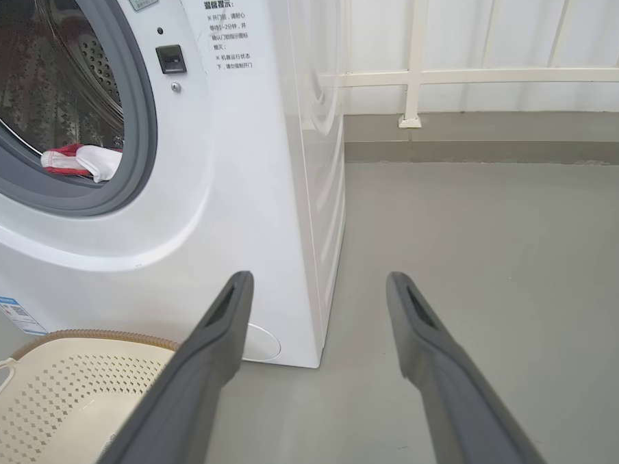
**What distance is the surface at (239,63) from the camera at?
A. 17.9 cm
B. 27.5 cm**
B.

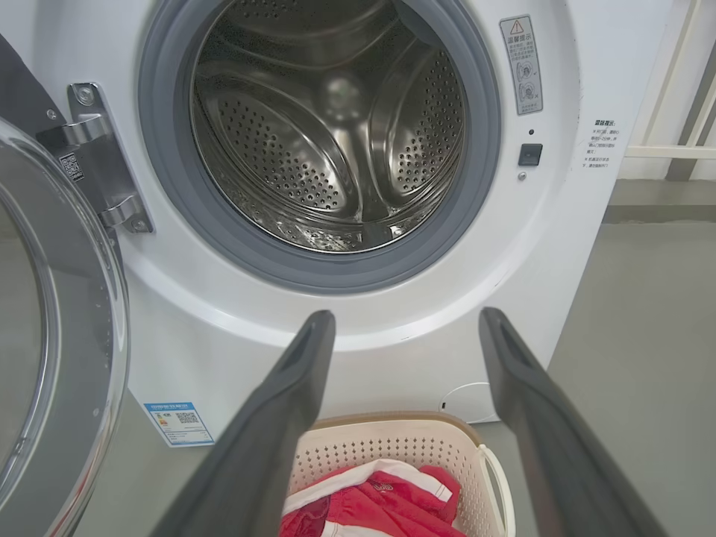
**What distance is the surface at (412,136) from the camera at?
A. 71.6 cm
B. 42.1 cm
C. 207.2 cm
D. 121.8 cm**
A.

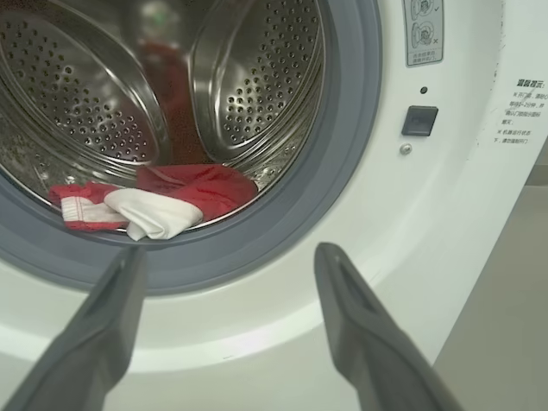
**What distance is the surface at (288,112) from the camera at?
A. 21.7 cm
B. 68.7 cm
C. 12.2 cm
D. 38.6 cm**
B.

